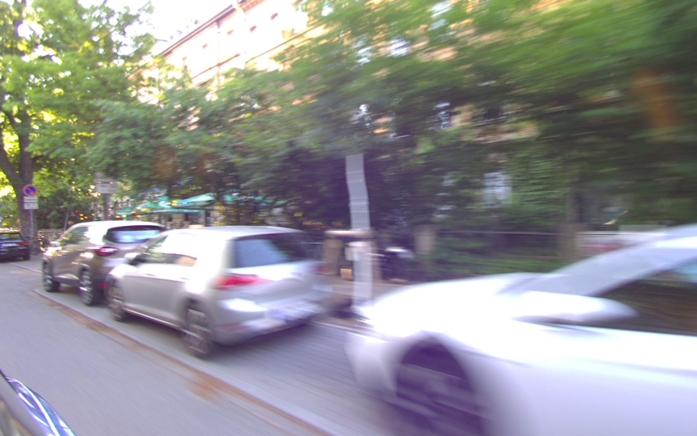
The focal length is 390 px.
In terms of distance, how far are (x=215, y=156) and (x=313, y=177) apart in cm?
463

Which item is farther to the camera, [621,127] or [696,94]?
[621,127]

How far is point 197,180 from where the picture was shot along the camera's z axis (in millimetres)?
13811

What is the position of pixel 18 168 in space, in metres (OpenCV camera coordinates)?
(-19.27, -2.79, 22.80)

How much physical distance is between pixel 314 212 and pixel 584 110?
254 inches

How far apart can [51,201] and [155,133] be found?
27.7 metres

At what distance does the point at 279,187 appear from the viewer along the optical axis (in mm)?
10497

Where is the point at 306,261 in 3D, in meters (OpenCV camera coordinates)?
(-0.51, 0.51, 4.75)

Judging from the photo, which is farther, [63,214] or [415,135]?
[63,214]

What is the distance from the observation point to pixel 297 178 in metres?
10.5

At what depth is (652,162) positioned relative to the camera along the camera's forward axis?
5.84 m

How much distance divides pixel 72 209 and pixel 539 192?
35.1m

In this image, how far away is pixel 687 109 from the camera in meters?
5.61

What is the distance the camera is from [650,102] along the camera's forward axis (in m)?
5.38

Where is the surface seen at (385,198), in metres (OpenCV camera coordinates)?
(0.90, -0.47, 9.48)

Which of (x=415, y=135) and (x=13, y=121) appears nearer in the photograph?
(x=415, y=135)

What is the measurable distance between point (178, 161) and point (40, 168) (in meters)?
17.3

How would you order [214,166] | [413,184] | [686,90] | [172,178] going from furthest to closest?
[214,166] → [172,178] → [413,184] → [686,90]

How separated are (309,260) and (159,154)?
883 cm

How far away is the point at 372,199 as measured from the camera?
9.71m

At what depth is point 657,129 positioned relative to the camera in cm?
570

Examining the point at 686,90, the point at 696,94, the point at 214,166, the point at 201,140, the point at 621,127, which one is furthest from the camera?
the point at 214,166

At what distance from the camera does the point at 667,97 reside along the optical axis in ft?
18.0
